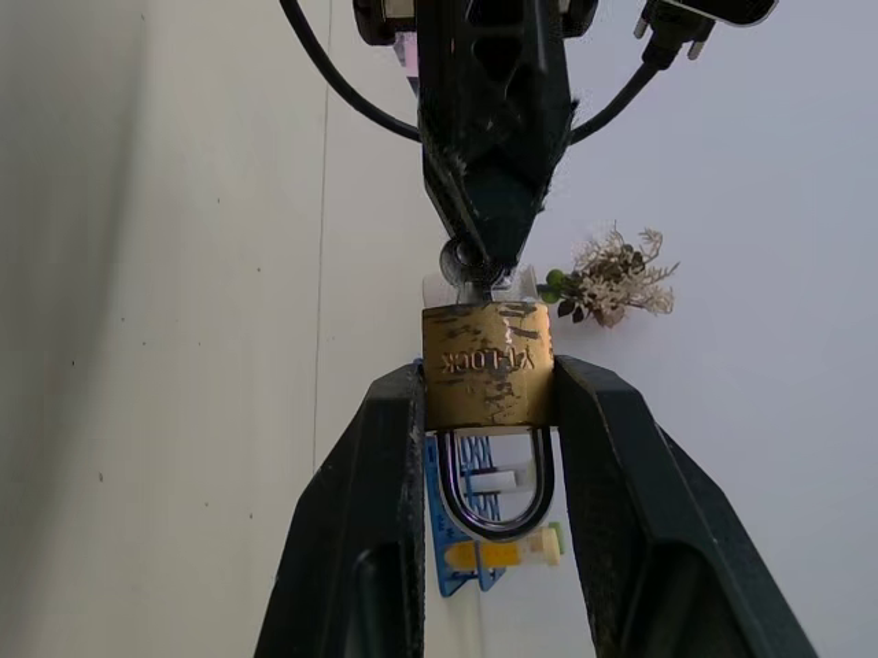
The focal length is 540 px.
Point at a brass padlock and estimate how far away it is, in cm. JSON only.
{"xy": [487, 365], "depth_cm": 9.8}
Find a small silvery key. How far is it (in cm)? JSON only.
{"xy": [473, 281], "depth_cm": 10.4}
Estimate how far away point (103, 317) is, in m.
0.218
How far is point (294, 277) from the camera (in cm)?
36.6
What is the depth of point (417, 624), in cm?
6.6
